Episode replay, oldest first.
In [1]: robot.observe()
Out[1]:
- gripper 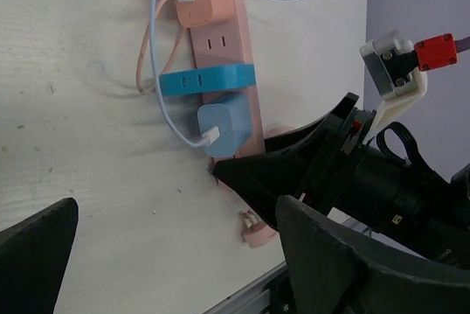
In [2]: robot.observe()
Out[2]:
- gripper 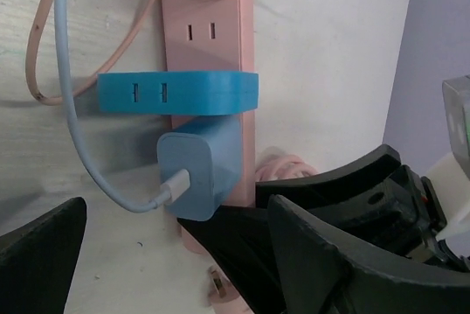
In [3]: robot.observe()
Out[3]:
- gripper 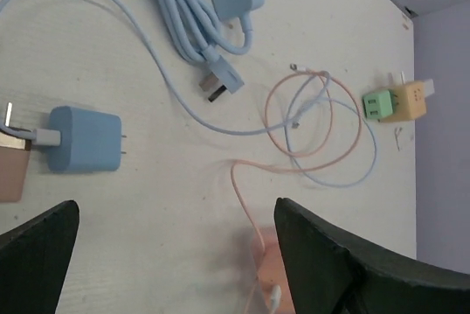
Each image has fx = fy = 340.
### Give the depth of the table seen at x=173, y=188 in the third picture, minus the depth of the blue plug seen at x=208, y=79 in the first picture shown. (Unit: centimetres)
5.2 centimetres

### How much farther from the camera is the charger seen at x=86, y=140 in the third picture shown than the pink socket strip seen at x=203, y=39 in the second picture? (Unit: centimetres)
5.4 centimetres

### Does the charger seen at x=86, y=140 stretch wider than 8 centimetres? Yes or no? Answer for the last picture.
no

